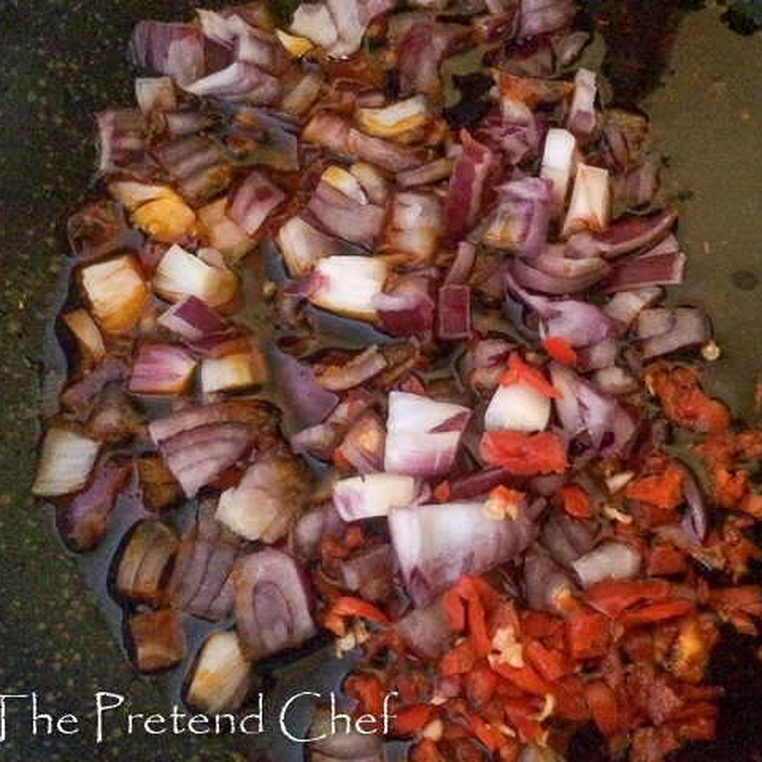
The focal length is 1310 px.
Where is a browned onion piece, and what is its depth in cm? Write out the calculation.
Location: (453, 543)
Edges: (396, 556), (532, 527)
Size in pixels = √((532 − 396)² + (556 − 527)²) = 139 px
Actual size ≈ 2.2 cm
Distance from the camera = focal length × actual size / size in pixels = 1310 × 2.2 / 139 = 20.7 cm
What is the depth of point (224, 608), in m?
0.225
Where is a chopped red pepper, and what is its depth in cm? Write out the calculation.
Location: (623, 594)
Edges: (583, 600), (670, 588)
Size in pixels = √((670 − 583)² + (600 − 588)²) = 88 px
Actual size ≈ 1.4 cm
Distance from the camera = focal length × actual size / size in pixels = 1310 × 1.4 / 88 = 20.8 cm
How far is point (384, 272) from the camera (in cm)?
22.0
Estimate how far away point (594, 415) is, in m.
0.213
